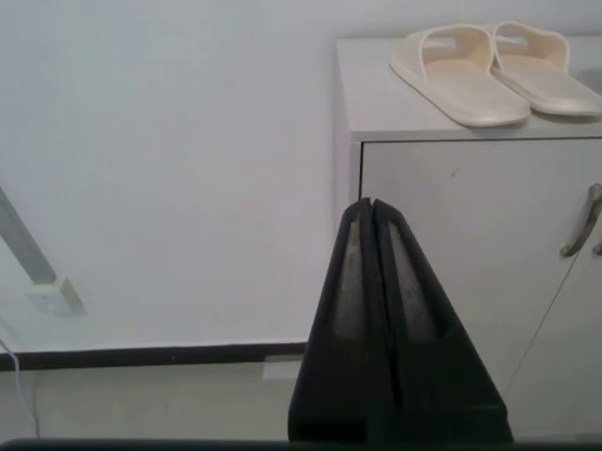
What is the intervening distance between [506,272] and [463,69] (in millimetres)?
211

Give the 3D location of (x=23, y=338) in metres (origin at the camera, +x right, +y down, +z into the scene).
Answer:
(-0.572, 0.235, 0.873)

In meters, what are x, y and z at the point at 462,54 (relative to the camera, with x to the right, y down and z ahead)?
(0.156, -0.167, 0.380)

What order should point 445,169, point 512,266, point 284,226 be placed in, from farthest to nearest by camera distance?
point 284,226 → point 512,266 → point 445,169

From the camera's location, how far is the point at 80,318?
32.89 inches

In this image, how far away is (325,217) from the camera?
678 millimetres

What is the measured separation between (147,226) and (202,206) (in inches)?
4.09

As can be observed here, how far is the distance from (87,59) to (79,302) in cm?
47.6

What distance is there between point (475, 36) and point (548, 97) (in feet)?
0.325

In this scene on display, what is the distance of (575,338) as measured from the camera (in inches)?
19.21

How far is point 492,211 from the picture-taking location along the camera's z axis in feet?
1.168

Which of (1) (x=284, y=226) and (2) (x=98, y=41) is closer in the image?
(2) (x=98, y=41)

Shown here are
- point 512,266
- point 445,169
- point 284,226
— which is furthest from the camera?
point 284,226

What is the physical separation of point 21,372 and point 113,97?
2.336 feet

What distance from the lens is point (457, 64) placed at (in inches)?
14.79

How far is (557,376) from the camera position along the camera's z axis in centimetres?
54.9

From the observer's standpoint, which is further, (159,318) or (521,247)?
(159,318)

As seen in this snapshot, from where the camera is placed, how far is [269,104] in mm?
567

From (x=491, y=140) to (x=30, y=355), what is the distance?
991 millimetres

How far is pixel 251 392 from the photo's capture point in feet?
2.873

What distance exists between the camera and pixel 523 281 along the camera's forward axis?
41.8 centimetres

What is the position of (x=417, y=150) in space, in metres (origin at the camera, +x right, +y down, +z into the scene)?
(0.092, -0.060, 0.315)

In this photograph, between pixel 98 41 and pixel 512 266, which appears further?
pixel 98 41
